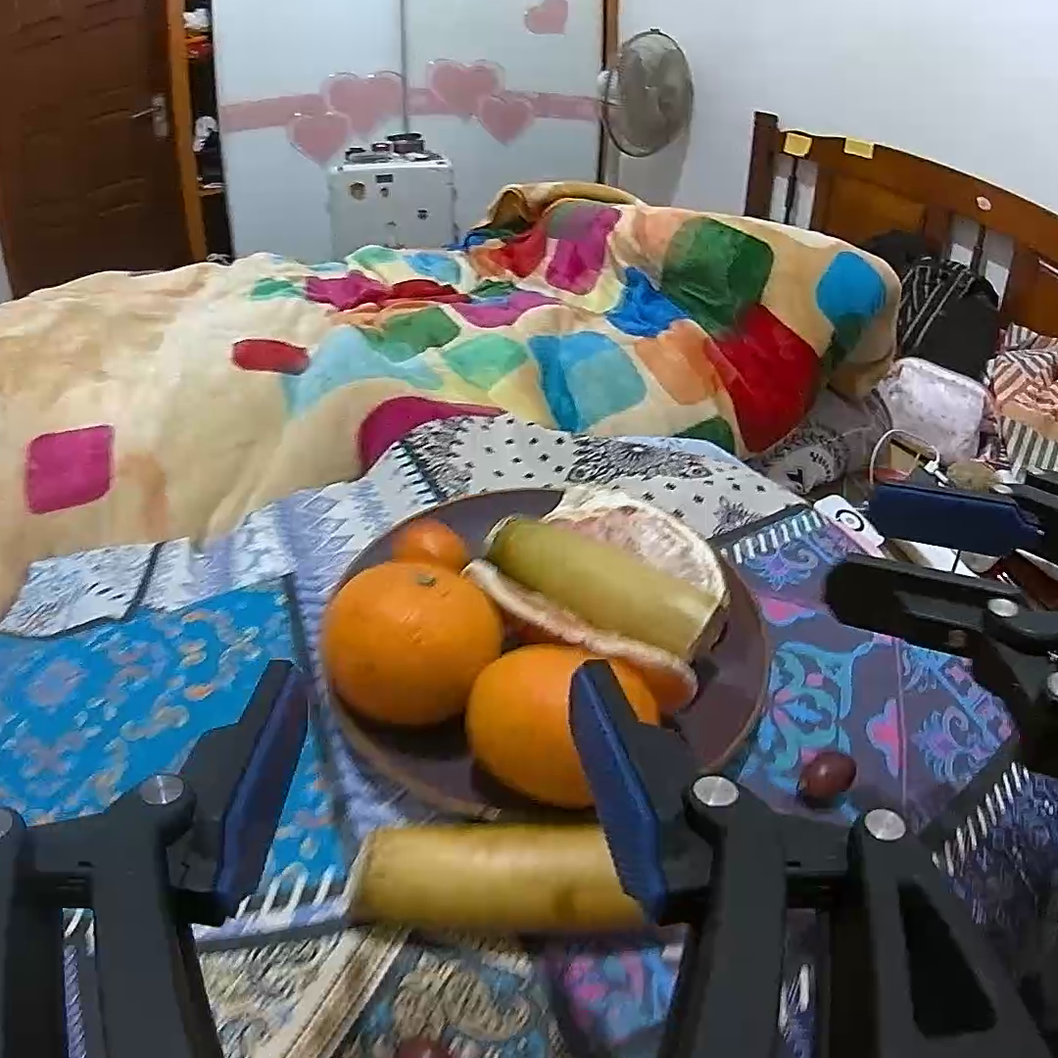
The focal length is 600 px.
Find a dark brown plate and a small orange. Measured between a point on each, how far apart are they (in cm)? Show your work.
Dark brown plate: at (430, 762), depth ≈ 20.8 cm
Small orange: at (408, 634), depth ≈ 20.2 cm
Offset in the image plane ≈ 5.1 cm
Depth offset = 20.8 - 20.2 = 0.6 cm
Distance = sqrt(offset in the image plane^2 + depth offset^2) = sqrt(5.1^2 + 0.6^2) = 5.1 cm
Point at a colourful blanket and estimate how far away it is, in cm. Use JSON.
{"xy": [104, 408], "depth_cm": 50.3}
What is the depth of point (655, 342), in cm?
62.2
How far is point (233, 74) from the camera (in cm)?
143.8
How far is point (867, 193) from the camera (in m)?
1.02
